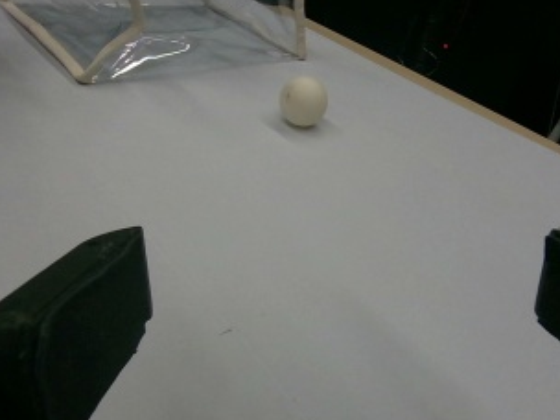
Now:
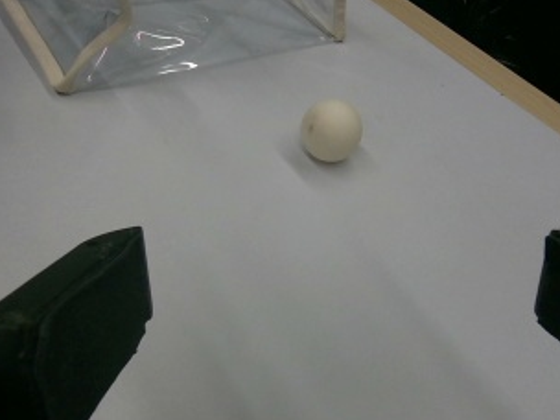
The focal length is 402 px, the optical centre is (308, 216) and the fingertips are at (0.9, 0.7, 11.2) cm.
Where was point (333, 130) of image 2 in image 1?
[305, 96]
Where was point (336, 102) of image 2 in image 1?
[305, 77]
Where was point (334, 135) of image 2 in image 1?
[306, 101]
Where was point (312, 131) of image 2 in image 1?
[289, 98]
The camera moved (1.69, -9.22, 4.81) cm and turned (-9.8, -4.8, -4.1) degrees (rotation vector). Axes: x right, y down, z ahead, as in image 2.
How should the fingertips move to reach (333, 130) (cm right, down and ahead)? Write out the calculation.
Match in image 1: (305, 96)
Lens distortion: small
Corrected for the turn = (305, 96) rotated by (9.8, 4.8, 4.1) degrees = (352, 17)
Parallax in y = 17 - 130 = -113 px
Pixels from centre = 17 - 216 = -199 px
Depth = (focal length × move down - pixels from centre × move ahead) / parallax = (402 × (-9.22) - (-199) × 4.81) / (-113) = (-3706.44 - (-957.19)) / (-113) = -2749.25 / (-113) = 24.3 cm
Right of the camera = (x - centre x) × depth / focal length = (333 - 308) × 24.3 / 402 = 1.5 cm
Down from the camera = (y - centre y) × depth / focal length = (130 - 216) × 24.3 / 402 = -5.2 cm
From the fingertips = (right, down, depth) - fingertips = (1.5, -5.2, 24.3) - (0.9, 0.7, 11.2) = (0.6, -5.9, 13.1) cm
Between the fingers? no
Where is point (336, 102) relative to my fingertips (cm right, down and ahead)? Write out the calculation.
Match in image 1: (305, 77)
Lens distortion: small
Corrected for the turn = (305, 77) rotated by (9.8, 4.8, 4.1) degrees = (353, -5)
Parallax in y = -5 - 102 = -107 px
Pixels from centre = -5 - 216 = -221 px
Depth = (focal length × move down - pixels from centre × move ahead) / parallax = (402 × (-9.22) - (-221) × 4.81) / (-107) = (-3706.44 - (-1063.01)) / (-107) = -2643.43 / (-107) = 24.7 cm
Right of the camera = (x - centre x) × depth / focal length = (336 - 308) × 24.7 / 402 = 1.7 cm
Down from the camera = (y - centre y) × depth / focal length = (102 - 216) × 24.7 / 402 = -7.0 cm
From the fingertips = (right, down, depth) - fingertips = (1.7, -7.0, 24.7) - (0.9, 0.7, 11.2) = (0.8, -7.7, 13.5) cm
Between the fingers? no
